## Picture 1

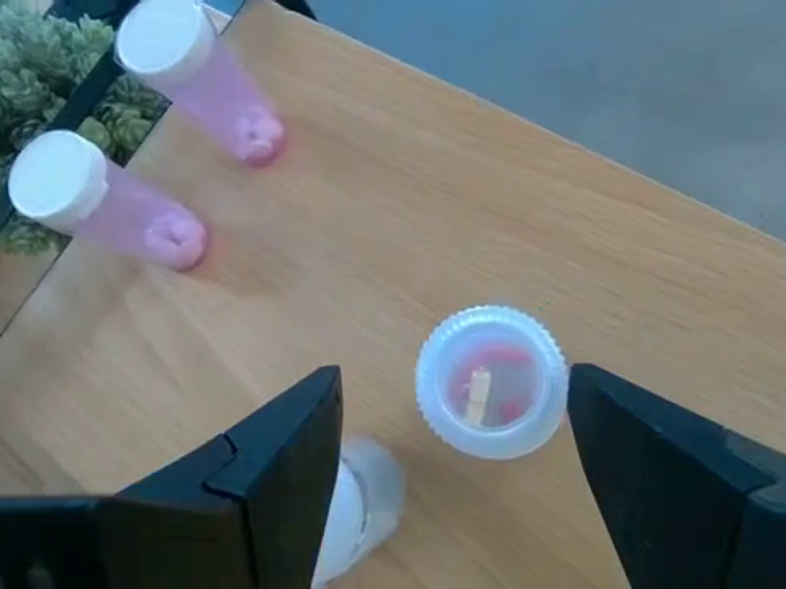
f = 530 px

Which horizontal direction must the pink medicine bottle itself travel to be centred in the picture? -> right
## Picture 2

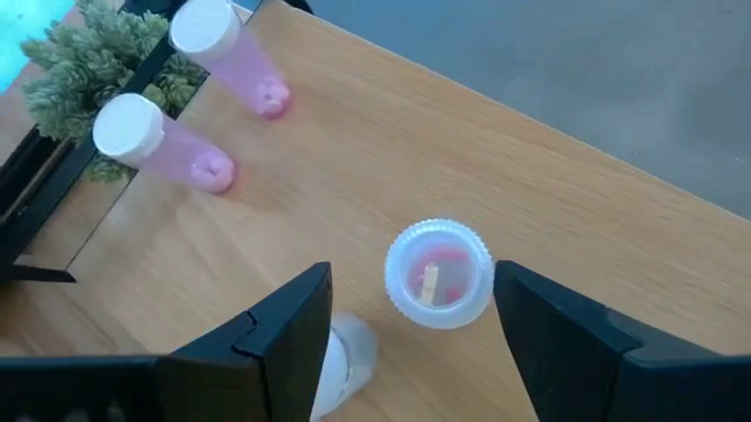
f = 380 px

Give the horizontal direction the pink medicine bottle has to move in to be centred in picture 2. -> right
